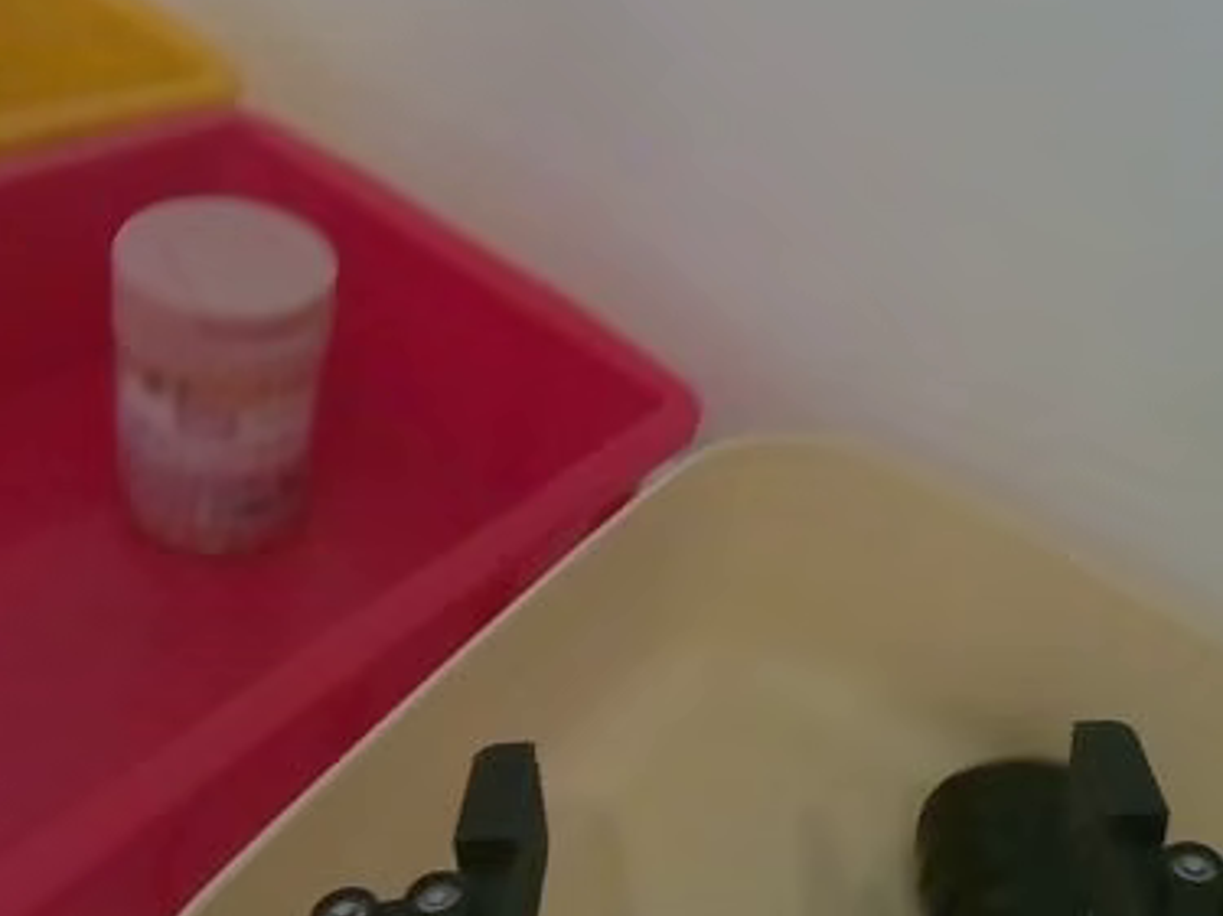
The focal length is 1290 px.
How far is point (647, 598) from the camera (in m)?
0.318
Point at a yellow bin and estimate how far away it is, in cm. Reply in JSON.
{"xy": [8, 44], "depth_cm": 42.8}
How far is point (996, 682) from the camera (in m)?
0.348
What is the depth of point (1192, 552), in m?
0.366
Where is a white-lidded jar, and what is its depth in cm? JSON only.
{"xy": [223, 281], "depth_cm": 29.1}
